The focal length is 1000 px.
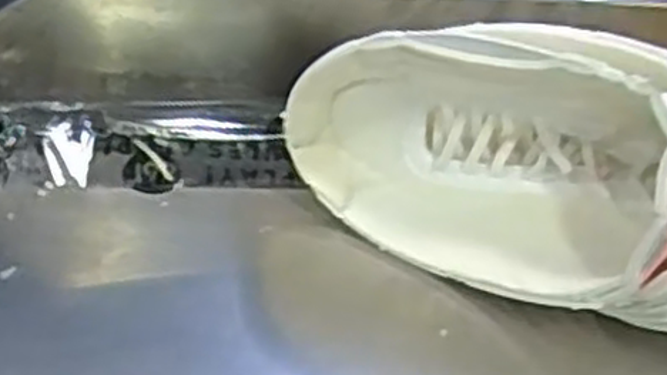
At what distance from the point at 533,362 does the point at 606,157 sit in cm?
13.3

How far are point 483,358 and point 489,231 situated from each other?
7.3 centimetres

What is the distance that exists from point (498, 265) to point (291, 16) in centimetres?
19.5

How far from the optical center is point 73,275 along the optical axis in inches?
21.37

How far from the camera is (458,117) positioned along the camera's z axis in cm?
57.9

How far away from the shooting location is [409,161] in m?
0.599

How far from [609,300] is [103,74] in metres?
0.326

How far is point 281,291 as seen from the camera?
599 mm

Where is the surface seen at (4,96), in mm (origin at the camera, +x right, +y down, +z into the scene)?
(-202, -56, 614)

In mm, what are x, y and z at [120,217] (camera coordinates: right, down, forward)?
(-122, 17, 572)

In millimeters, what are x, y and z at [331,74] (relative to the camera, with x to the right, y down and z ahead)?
(-1, -65, 583)

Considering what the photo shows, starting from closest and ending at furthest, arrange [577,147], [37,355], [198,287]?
[37,355] < [198,287] < [577,147]

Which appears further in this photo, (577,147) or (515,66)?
(577,147)

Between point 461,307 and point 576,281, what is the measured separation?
0.070m

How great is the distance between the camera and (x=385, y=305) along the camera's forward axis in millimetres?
591

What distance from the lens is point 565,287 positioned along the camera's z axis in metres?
0.548

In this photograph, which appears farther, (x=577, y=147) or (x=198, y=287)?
(x=577, y=147)

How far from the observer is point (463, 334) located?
0.578 meters

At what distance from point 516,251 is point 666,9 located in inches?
8.92

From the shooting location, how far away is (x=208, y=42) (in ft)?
2.027

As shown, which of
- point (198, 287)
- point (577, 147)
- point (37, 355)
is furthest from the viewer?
point (577, 147)

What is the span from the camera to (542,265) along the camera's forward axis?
0.570 metres
